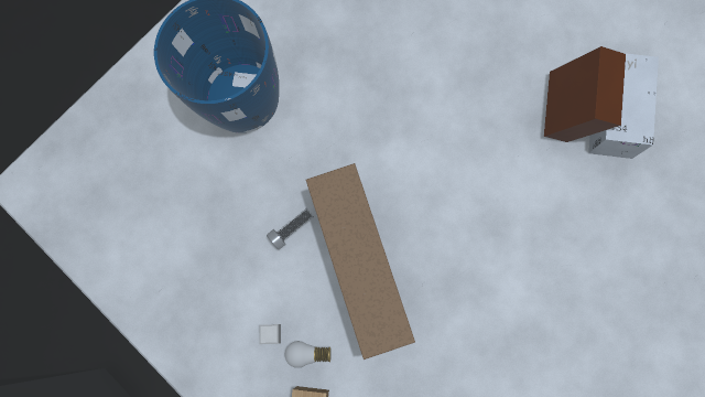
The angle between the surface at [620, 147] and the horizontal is 90°.
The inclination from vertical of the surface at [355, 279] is 90°.
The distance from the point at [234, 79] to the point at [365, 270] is 243 mm.
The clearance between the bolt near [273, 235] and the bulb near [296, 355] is 85 mm.
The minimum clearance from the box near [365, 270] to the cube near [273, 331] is 66 mm.
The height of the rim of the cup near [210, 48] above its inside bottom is 118 mm.
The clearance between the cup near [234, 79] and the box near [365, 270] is 76 mm.
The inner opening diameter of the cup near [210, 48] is 89 mm.
